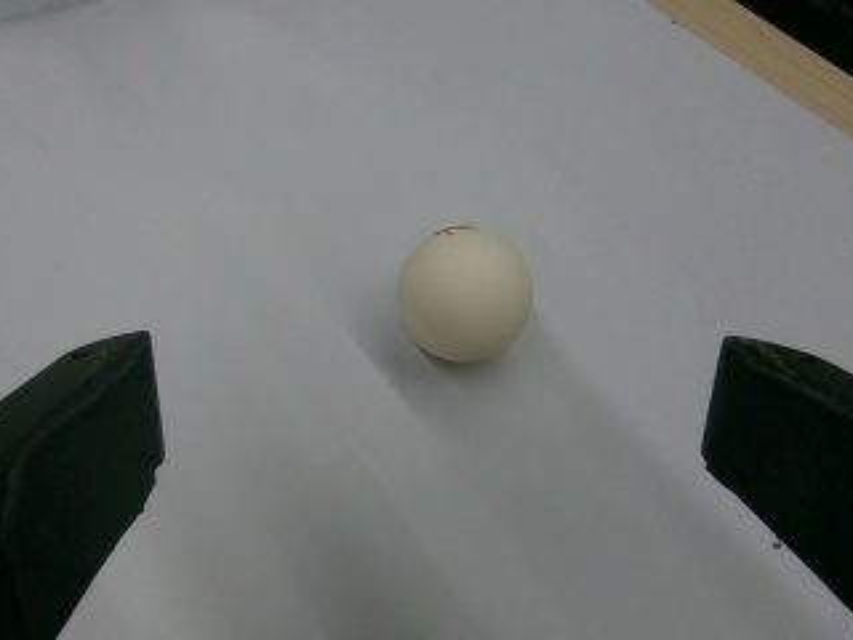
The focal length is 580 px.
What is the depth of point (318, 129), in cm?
22.6
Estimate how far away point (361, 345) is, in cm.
17.9
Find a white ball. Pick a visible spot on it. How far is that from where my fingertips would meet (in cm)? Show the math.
Where the fingertips would meet: pixel (428, 353), depth: about 11.2 cm
White ball: pixel (465, 276), depth: about 15.5 cm
Forward = object depth - fingertip depth = 15.5 - 11.2 = 4.3 cm
Right of the fingertips: about 1.3 cm
Down from the fingertips: about -1.8 cm
Distance = sqrt(forward^2 + right^2 + down^2) = sqrt(4.3^2 + 1.3^2 + (-1.8)^2) = 4.8 cm
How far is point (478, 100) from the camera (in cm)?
24.6
